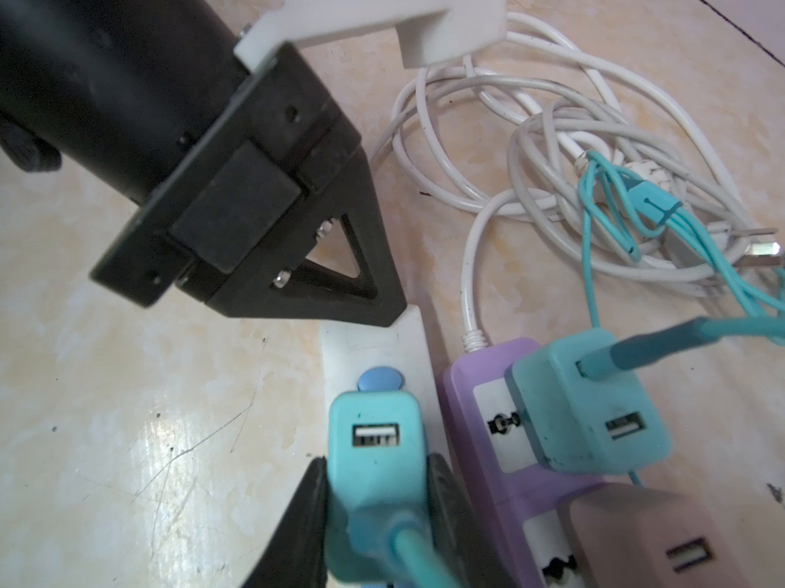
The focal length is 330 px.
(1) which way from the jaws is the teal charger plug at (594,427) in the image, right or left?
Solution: right
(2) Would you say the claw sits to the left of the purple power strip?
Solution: yep
